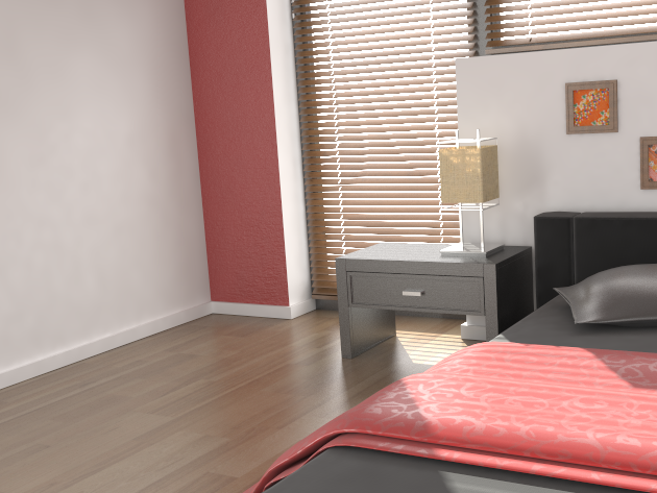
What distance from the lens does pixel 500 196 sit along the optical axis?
12.6ft

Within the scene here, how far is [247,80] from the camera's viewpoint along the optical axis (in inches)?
178

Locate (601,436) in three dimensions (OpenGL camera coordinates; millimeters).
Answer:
(543, -378, -1827)

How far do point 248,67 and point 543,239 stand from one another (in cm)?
176

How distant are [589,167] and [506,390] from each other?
5.62ft

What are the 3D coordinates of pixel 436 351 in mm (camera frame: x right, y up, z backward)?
(451, -439, -3845)

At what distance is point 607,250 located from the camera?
345cm

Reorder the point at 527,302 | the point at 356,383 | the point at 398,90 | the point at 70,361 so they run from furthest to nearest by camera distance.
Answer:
the point at 398,90 > the point at 70,361 > the point at 527,302 > the point at 356,383

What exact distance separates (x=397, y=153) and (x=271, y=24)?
87cm

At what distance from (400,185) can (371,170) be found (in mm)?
196

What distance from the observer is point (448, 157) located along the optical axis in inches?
142

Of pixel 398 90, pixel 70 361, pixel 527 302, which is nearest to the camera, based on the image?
pixel 527 302

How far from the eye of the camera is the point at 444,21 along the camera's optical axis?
13.6 feet

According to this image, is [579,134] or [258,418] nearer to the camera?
[258,418]

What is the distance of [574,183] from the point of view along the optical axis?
3.66m

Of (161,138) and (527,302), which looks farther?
(161,138)

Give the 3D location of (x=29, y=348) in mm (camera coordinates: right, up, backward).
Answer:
(-1246, -427, -3888)

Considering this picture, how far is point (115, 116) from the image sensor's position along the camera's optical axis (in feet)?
14.0

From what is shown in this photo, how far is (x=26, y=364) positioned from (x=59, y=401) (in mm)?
424

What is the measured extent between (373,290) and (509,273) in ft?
1.80

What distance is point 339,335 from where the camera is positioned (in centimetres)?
423

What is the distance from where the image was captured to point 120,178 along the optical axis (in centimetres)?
431
